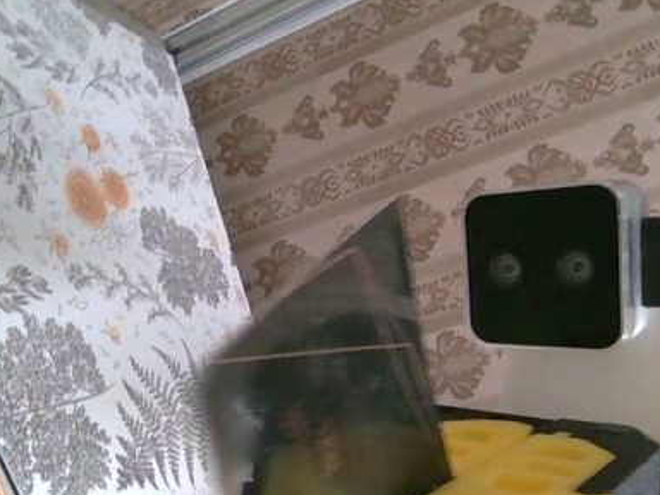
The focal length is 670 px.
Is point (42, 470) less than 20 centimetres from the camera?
no

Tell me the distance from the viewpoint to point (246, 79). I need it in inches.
roughly 28.8 inches

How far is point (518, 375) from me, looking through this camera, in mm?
roughly 184 millimetres

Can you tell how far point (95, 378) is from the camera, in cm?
roughly 38.7 centimetres

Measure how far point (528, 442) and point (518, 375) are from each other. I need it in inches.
roughly 1.9 inches

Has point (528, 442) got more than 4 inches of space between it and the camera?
yes

